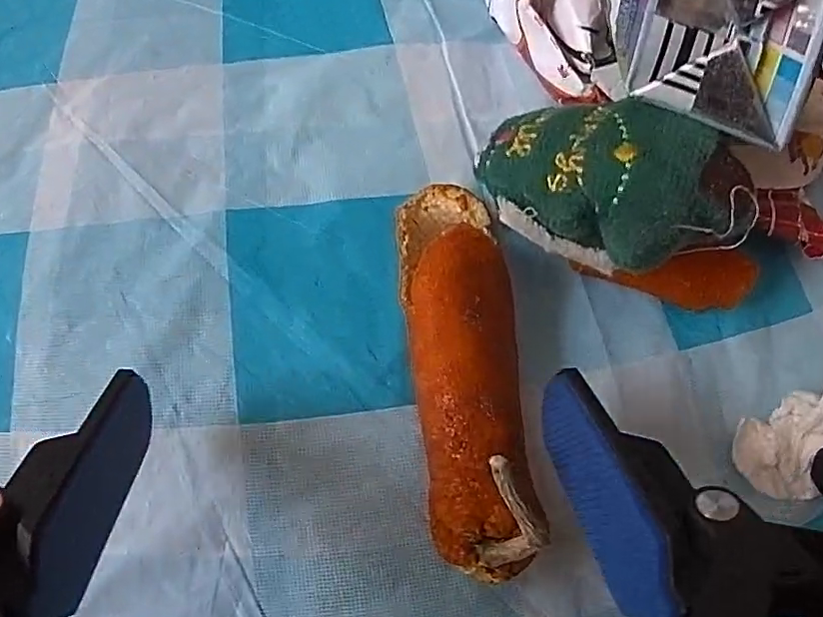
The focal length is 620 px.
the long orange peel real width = 0.023 meters.
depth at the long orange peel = 0.118 meters.
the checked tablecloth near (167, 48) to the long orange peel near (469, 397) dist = 0.143 meters.
